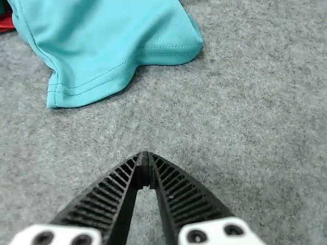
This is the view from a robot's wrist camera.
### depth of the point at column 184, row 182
It's about 103 millimeters away.

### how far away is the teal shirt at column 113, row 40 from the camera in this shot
Its depth is about 194 millimeters.

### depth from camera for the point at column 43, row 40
Its depth is about 192 millimeters.

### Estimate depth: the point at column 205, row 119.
The depth is 179 millimeters.

